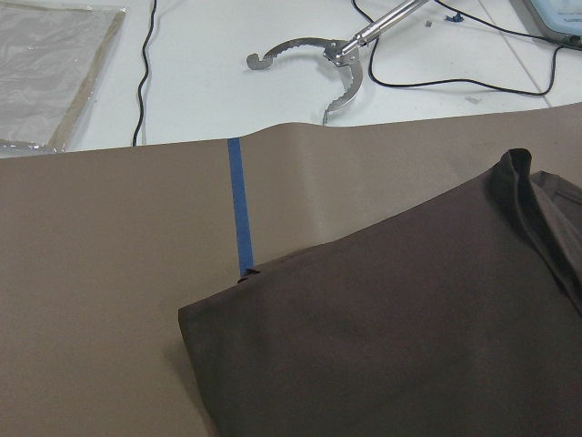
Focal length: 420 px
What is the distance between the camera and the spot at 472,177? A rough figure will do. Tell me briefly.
Its depth is about 350 millimetres.
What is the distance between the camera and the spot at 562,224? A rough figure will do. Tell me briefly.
Its depth is about 319 millimetres.
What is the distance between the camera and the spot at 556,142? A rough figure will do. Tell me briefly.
Its depth is about 371 millimetres.
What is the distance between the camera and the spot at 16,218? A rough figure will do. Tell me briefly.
Its depth is about 315 millimetres.
